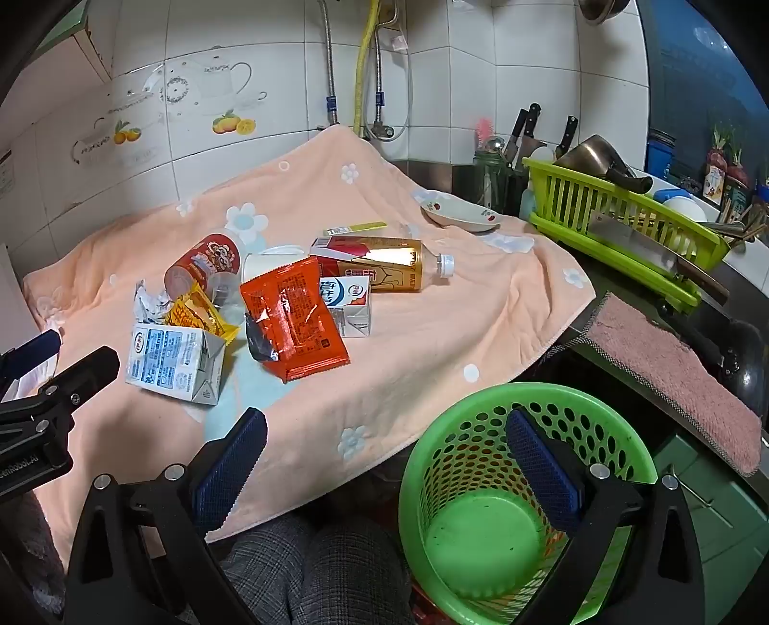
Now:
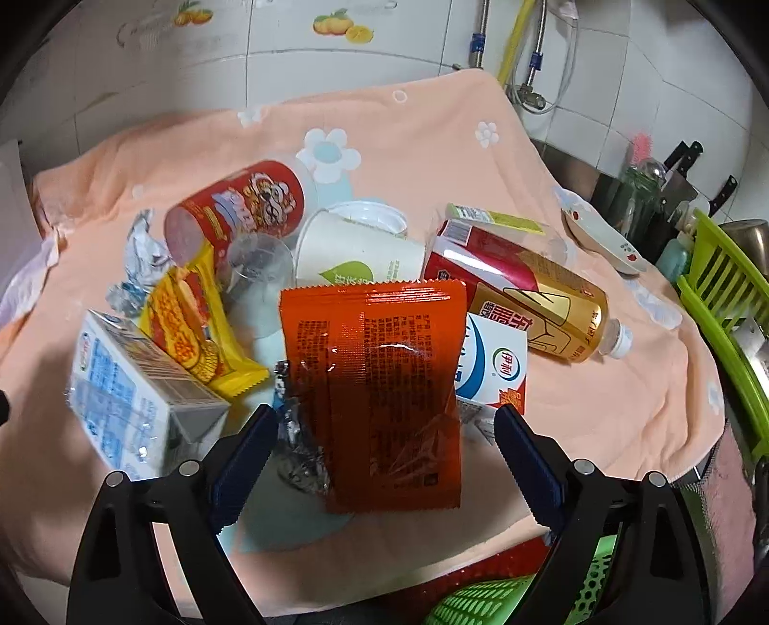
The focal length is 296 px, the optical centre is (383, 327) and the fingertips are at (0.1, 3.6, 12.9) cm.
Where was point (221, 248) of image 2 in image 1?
[202, 284]
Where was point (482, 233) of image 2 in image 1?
[338, 237]
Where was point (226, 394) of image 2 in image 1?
[222, 338]
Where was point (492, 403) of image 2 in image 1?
[347, 304]
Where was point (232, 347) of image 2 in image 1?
[223, 320]
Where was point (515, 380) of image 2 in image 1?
[360, 294]
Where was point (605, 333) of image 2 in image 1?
[431, 264]
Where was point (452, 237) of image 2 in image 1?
[320, 245]
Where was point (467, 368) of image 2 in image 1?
[335, 295]
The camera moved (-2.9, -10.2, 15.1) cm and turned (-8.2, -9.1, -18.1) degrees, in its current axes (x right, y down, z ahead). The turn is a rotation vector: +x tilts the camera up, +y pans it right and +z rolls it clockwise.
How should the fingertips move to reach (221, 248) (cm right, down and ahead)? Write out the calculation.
Match in image 1: (202, 284)
Lens distortion: too large to triangulate
Depth: about 16.8 cm
Right of the camera: about -10.6 cm
Down from the camera: about -5.2 cm
From the fingertips = (right, down, depth) - fingertips = (-10.6, -5.2, 16.8) - (0.1, 3.6, 12.9) = (-10.7, -8.8, 3.9) cm
Between the fingers? no
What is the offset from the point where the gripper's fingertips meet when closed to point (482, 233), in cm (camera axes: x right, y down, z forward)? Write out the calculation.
Match in image 1: (338, 237)
Lens distortion: too large to triangulate
Depth: about 20.1 cm
Right of the camera: about 7.2 cm
Down from the camera: about -6.9 cm
From the fingertips = (right, down, depth) - fingertips = (7.2, -6.9, 20.1) - (0.1, 3.6, 12.9) = (7.1, -10.5, 7.2) cm
Between the fingers? no
